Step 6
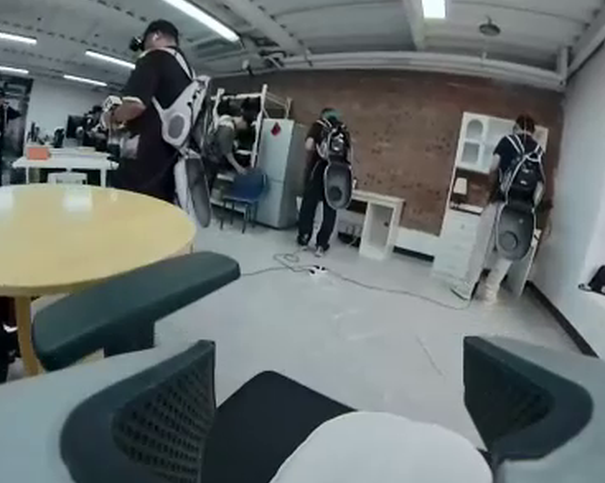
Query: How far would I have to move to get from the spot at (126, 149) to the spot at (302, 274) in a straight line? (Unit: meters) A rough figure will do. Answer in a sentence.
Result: That's roughly 1.6 m.
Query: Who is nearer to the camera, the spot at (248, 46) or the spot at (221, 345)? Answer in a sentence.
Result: The spot at (221, 345) is closer to the camera.
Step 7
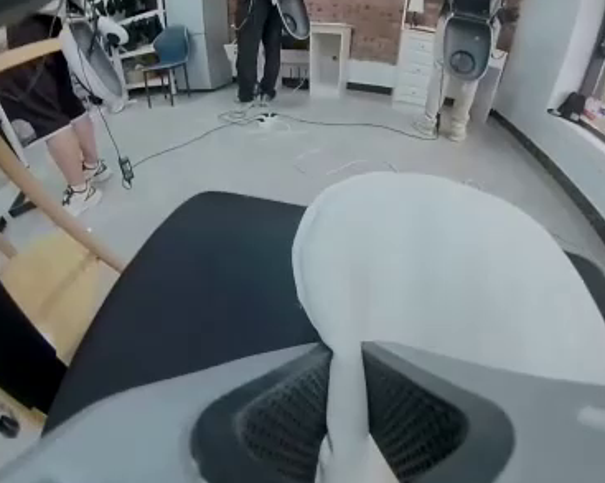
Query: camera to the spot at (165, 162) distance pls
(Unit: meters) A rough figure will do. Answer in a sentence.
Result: Its depth is about 1.5 m.
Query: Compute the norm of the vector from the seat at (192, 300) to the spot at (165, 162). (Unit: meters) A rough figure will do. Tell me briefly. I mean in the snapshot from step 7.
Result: Around 1.6 m, point to point.
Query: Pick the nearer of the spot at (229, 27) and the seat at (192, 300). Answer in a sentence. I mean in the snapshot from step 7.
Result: That would be the seat at (192, 300).
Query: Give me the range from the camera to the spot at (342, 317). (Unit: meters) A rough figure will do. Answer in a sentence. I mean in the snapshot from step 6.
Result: The depth is 1.6 m.
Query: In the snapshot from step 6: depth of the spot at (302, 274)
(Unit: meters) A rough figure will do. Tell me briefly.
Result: About 2.2 m.
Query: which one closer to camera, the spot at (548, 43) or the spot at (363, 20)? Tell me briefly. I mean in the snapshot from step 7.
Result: Should be the spot at (548, 43).
